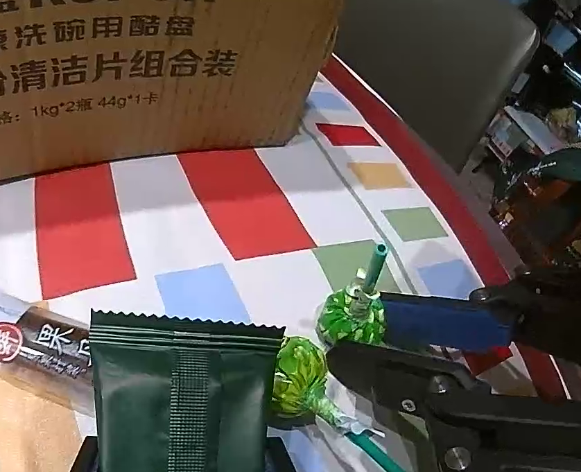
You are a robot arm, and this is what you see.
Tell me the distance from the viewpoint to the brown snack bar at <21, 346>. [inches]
4.0 inches

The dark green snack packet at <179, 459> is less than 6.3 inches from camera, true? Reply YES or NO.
YES

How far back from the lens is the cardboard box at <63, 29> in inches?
4.8 inches

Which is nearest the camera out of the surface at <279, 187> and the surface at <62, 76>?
the surface at <62, 76>

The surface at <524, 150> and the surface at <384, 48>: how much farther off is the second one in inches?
5.7 inches

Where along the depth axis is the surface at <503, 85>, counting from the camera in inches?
21.6 inches

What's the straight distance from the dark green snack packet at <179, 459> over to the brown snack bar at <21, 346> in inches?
2.3 inches

